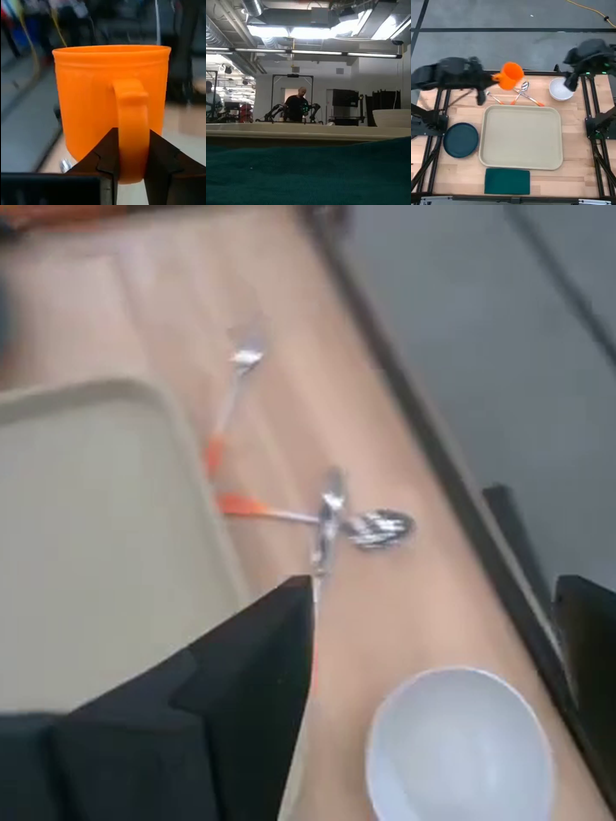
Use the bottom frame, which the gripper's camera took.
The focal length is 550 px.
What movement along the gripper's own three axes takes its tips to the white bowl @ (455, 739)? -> 6.3cm right, 30.5cm down and 29.3cm forward
